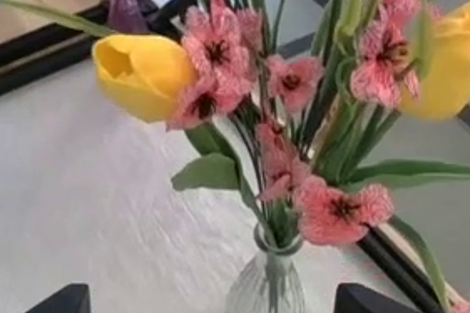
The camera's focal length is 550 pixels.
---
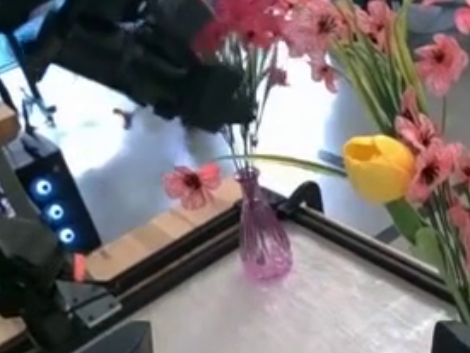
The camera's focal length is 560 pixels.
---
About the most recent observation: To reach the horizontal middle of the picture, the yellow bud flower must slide left.
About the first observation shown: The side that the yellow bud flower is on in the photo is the left.
